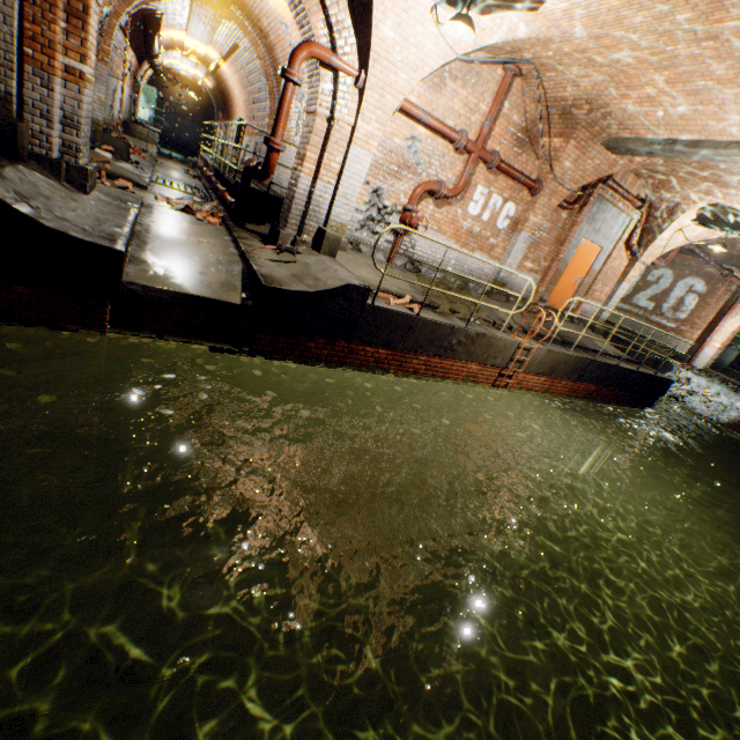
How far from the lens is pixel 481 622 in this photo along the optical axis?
7.79 metres

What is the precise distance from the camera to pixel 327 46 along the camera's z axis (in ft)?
19.9

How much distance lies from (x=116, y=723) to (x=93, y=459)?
3.35 m

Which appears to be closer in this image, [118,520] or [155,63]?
[118,520]

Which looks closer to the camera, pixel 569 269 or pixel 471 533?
pixel 471 533

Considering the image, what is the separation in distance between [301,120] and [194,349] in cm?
712

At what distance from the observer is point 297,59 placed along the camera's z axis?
581 cm

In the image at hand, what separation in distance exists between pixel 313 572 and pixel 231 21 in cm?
1399

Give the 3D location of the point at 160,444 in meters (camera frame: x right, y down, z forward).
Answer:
(-3.49, 1.24, 6.16)

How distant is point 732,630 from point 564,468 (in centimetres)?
593

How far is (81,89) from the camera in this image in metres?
5.20

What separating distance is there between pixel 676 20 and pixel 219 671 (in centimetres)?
1069

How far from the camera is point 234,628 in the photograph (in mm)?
5848

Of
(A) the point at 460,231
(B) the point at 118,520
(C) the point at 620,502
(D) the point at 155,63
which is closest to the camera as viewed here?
(B) the point at 118,520

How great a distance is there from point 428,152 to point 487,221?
238cm

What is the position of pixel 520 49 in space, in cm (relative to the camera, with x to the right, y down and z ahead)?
(266, -566, 653)

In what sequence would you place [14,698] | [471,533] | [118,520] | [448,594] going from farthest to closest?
[471,533] > [448,594] > [118,520] > [14,698]

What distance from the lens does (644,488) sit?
16156 millimetres

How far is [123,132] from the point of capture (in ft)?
52.4

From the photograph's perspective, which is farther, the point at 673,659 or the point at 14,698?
the point at 673,659

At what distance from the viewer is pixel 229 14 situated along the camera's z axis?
9.97 m

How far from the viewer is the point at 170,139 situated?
29.0 meters

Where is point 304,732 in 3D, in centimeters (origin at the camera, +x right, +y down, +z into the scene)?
(-91, 507, 517)
